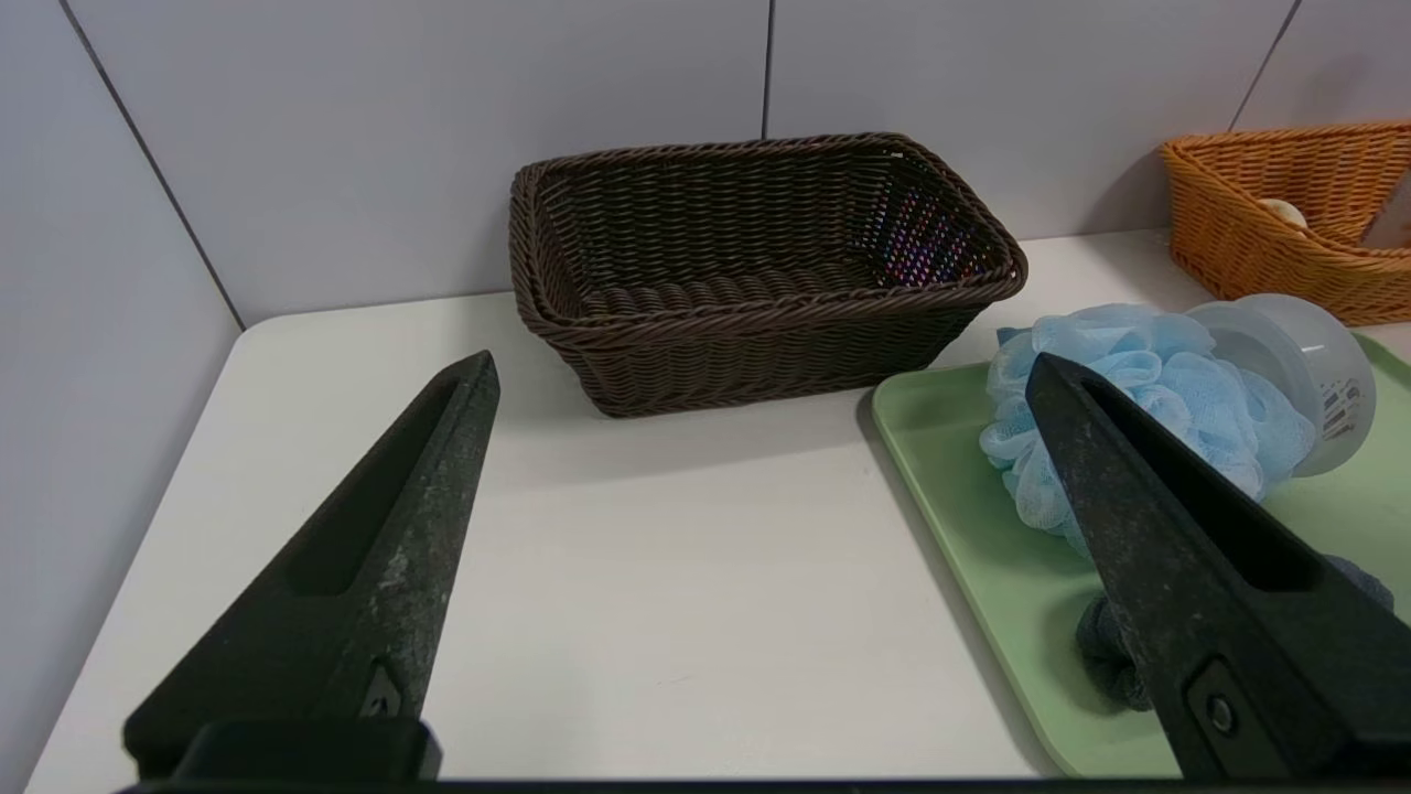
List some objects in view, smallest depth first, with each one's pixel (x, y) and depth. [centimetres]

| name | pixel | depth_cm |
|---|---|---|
| dark gray cloth | [1100, 637] | 32.0 |
| translucent plastic container | [1303, 350] | 35.1 |
| green tray | [1029, 592] | 35.9 |
| dark brown wicker basket | [671, 278] | 55.7 |
| orange wicker basket | [1339, 176] | 59.7 |

